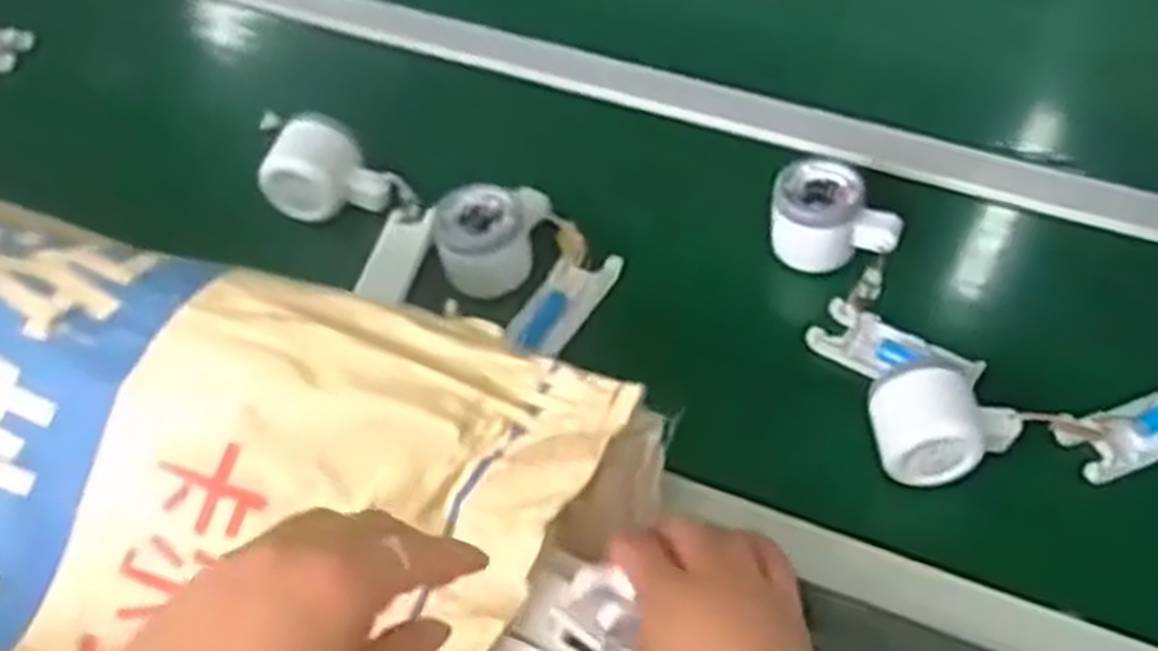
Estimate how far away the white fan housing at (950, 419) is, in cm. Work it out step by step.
Opposite edges: (869, 423), (1024, 423)
Real size ≈ 8.8 cm
Size in the image = 1024 - 869 = 155 px
Focal length ≈ 1140 px
Depth = focal length × real size / size in the image = 1140 × 8.8 / 155 = 64.7 cm
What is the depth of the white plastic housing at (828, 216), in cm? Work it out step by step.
Opposite edges: (768, 225), (903, 225)
Real size ≈ 8.9 cm
Size in the image = 903 - 768 = 135 px
Depth = focal length × real size / size in the image = 1140 × 8.9 / 135 = 75.2 cm
